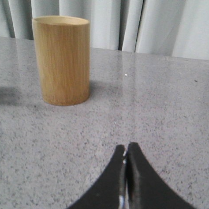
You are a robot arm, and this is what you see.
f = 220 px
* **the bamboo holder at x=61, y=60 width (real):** 7.8 cm.
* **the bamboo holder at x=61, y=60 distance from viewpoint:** 31.2 cm.
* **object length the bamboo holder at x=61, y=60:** 14.5 cm.
